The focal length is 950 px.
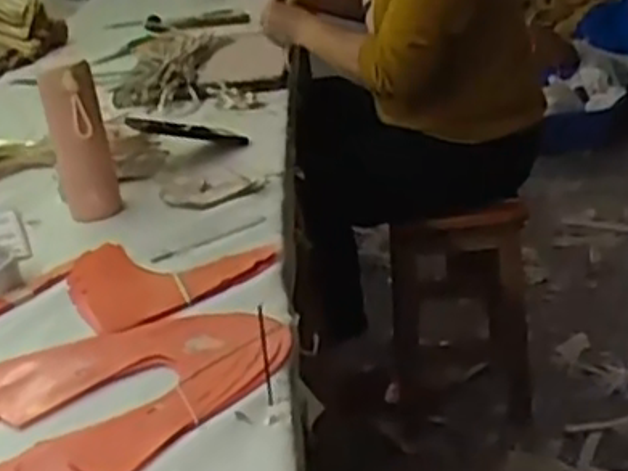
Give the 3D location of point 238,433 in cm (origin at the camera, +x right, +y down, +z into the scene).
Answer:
(-5.8, 15.3, 74.3)

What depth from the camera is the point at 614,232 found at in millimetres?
2637

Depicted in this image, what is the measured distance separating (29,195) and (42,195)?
1.8 centimetres

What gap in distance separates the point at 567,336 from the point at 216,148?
1.07 m

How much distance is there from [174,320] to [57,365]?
11.5 cm

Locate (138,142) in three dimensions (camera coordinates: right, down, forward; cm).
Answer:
(-25.4, -13.5, 139.4)

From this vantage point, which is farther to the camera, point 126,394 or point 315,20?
point 315,20

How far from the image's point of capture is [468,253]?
1752mm

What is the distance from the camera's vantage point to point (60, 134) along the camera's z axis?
1.19 m

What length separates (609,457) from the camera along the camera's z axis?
68.50 inches

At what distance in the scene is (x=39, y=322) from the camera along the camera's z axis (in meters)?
0.98

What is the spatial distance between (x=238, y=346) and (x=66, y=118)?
48.0cm

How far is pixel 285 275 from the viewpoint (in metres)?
1.00

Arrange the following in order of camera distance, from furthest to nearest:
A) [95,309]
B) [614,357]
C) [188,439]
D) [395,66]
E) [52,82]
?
[614,357], [395,66], [52,82], [95,309], [188,439]

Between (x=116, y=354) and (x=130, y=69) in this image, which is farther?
(x=130, y=69)

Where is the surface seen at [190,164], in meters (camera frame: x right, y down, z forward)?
(-0.180, -0.103, 1.394)

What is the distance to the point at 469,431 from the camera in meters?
1.87

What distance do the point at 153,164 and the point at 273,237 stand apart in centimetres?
36.7

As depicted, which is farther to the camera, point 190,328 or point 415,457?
point 415,457

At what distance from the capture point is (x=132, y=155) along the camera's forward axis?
4.477ft

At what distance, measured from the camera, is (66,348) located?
3.012 ft

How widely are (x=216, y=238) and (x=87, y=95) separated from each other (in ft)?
0.84

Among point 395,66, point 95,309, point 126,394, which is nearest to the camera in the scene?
point 126,394
